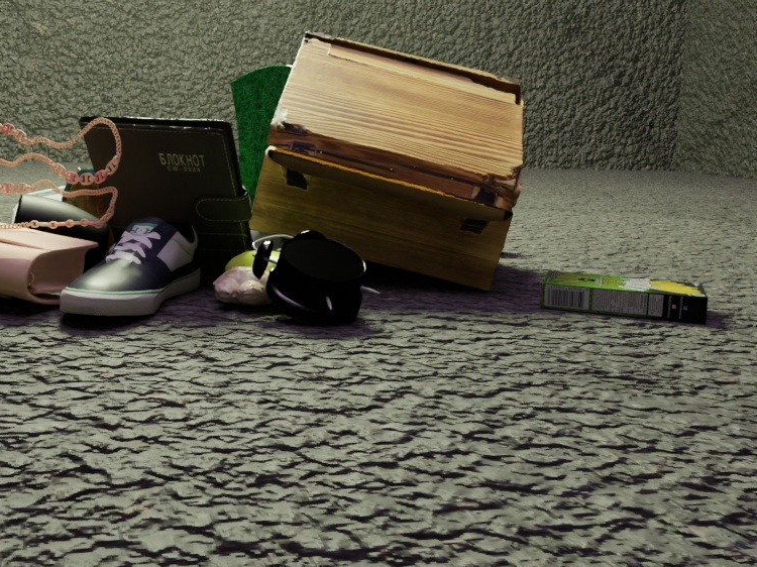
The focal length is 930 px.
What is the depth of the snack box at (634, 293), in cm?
92.4
